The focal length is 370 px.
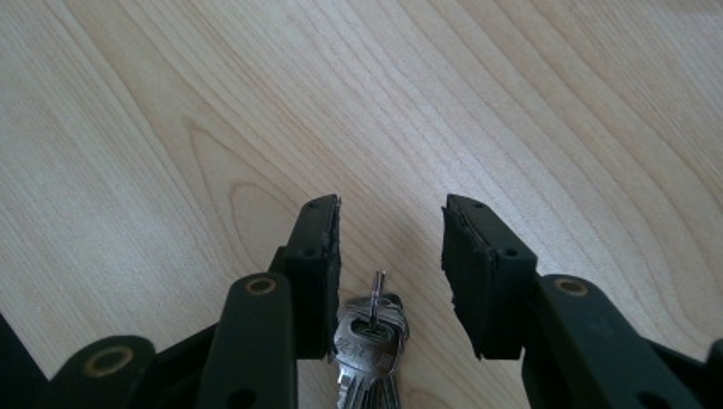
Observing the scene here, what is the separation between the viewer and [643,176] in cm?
13.6

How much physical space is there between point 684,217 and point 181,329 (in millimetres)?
190

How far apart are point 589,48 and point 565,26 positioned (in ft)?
0.040

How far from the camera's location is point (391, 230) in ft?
0.449

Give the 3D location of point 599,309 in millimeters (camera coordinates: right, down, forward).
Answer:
(41, 18, 63)

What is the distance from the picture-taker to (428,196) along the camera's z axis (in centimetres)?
13.7

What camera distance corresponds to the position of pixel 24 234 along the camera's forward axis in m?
0.140

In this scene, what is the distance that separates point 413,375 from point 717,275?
0.116 m

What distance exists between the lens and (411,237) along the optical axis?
13.7cm

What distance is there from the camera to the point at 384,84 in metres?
0.140

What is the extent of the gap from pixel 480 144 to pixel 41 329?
0.178 metres

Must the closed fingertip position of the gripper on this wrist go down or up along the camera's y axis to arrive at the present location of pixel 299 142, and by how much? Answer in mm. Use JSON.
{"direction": "up", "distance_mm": 30}

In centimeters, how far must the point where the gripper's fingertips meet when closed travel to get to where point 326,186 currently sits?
3.6

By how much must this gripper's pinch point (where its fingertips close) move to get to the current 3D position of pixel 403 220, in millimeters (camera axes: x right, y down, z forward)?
(7, 0, 25)

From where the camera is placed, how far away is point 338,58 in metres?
0.141

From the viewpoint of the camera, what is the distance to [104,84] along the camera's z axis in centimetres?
14.3

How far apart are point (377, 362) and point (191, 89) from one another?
0.121m

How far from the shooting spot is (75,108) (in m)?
0.143

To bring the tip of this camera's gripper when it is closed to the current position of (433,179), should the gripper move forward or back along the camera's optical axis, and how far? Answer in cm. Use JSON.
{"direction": "forward", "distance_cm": 2.5}

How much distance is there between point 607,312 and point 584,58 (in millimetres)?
115

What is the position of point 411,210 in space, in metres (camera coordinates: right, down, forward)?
(0.019, 0.002, 0.137)

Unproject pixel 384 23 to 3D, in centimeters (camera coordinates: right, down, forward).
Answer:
(0.9, -6.9, 14.1)
